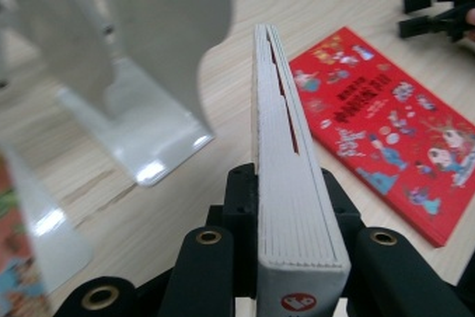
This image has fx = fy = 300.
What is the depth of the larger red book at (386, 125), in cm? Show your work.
Actual span ≈ 24.2 cm
Edge pixels: (304, 53), (470, 199)
Apparent span = √((470 − 304)² + (199 − 53)²) = 221 px
Depth = focal length × actual span / apparent span = 300 × 24.2 / 221 = 32.9 cm
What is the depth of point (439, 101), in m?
0.372
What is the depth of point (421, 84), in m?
0.380
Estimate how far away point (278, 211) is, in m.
0.072
